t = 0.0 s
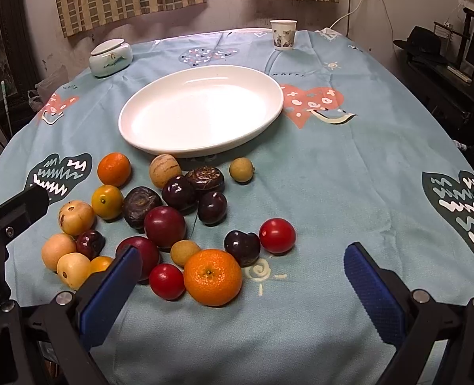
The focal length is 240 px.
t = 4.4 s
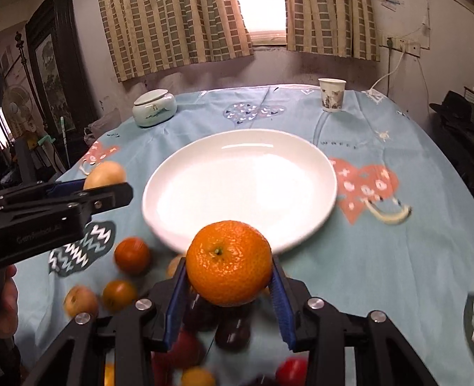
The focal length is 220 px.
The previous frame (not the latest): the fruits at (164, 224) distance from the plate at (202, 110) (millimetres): 230
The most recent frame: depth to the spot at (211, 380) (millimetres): 119
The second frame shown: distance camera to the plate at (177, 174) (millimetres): 336
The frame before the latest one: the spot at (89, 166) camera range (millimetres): 316
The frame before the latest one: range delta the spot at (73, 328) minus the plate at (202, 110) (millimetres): -322
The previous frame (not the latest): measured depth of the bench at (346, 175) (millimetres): 268
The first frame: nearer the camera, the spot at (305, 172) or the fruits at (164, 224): fruits at (164, 224)
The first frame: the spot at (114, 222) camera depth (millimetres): 248
